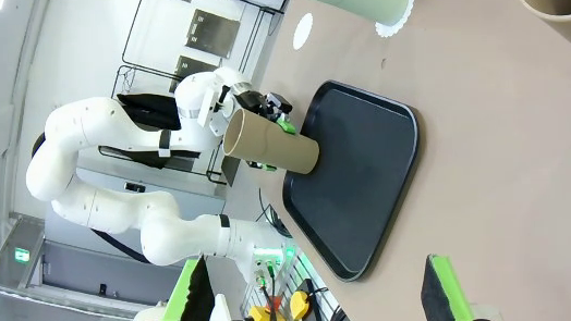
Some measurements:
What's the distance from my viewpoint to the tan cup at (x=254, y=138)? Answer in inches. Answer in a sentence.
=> The camera is separated from the tan cup at (x=254, y=138) by 25.7 inches.
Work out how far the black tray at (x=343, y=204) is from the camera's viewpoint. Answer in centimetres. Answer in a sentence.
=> From where the picture was taken, the black tray at (x=343, y=204) is about 61.4 centimetres away.
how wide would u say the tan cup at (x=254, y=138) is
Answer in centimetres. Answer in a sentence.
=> Edge to edge, the tan cup at (x=254, y=138) spans 6.7 centimetres.
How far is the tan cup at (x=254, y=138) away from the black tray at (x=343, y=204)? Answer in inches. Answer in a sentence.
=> Between the tan cup at (x=254, y=138) and the black tray at (x=343, y=204), the distance is 7.2 inches.
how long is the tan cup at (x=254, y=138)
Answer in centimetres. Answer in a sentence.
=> The length of the tan cup at (x=254, y=138) is about 17.2 centimetres.
